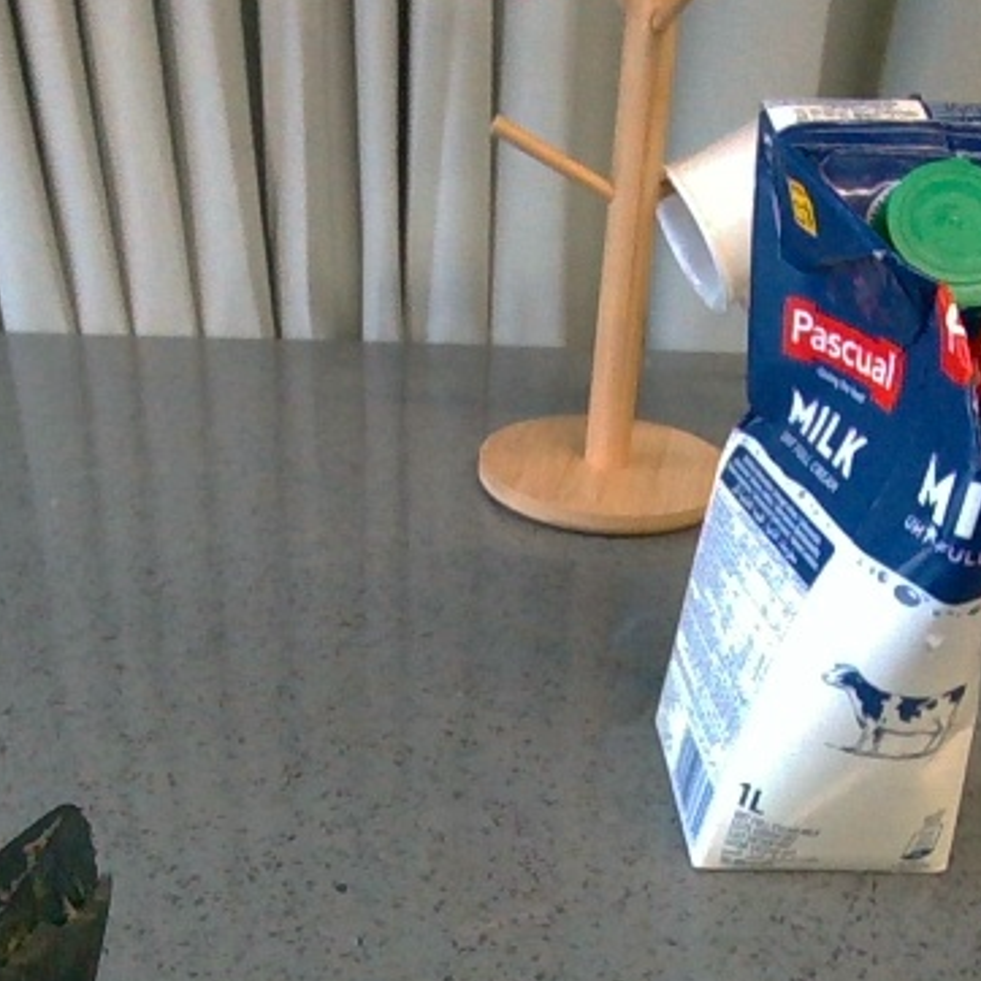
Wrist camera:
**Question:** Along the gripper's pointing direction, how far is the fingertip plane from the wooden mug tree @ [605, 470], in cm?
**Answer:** ~40.9 cm

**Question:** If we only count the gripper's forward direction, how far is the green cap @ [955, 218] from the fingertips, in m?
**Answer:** ~0.164 m

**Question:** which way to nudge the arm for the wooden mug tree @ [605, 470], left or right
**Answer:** right

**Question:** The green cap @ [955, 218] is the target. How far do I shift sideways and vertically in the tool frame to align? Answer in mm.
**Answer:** 104 mm right and 24 mm up

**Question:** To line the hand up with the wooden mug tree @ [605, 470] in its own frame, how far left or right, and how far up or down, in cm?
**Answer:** 7.5 cm right and 14.2 cm down

